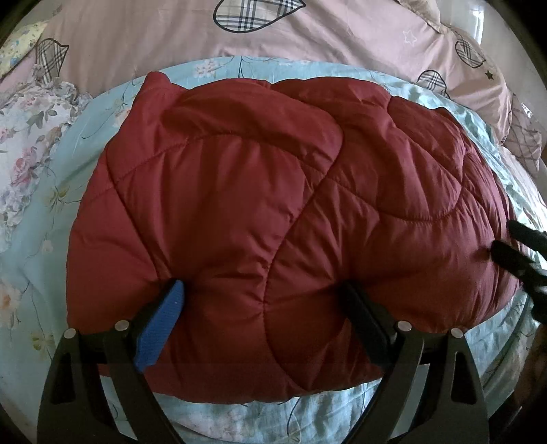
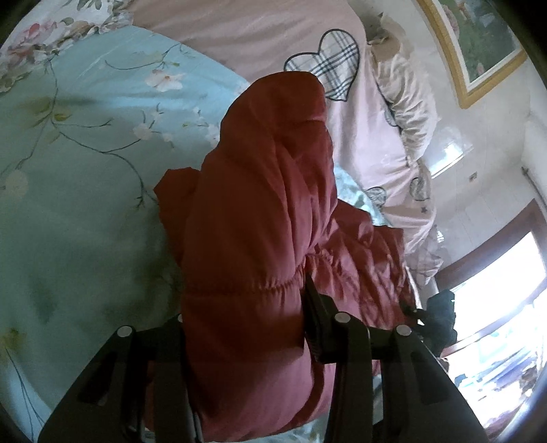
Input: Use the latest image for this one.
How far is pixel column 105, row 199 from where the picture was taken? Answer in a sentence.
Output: The picture puts pixel column 105, row 199 at a depth of 15.5 cm.
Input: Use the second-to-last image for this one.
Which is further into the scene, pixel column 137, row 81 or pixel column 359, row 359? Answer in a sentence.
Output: Between pixel column 359, row 359 and pixel column 137, row 81, the one that lies farther from the camera is pixel column 137, row 81.
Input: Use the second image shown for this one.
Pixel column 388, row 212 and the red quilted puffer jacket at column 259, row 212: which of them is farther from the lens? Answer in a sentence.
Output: Depth comparison of pixel column 388, row 212 and the red quilted puffer jacket at column 259, row 212: the farther is pixel column 388, row 212.
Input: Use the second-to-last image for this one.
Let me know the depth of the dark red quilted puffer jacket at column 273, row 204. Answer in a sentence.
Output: The dark red quilted puffer jacket at column 273, row 204 is at a depth of 10.5 cm.
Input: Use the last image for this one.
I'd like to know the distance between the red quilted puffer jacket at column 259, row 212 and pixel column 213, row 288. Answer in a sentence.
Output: The estimated distance from pixel column 213, row 288 to the red quilted puffer jacket at column 259, row 212 is 3.7 cm.
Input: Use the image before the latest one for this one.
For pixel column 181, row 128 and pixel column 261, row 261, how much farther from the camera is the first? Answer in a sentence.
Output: The camera's distance to pixel column 181, row 128 is greater than its distance to pixel column 261, row 261 by 3.4 cm.
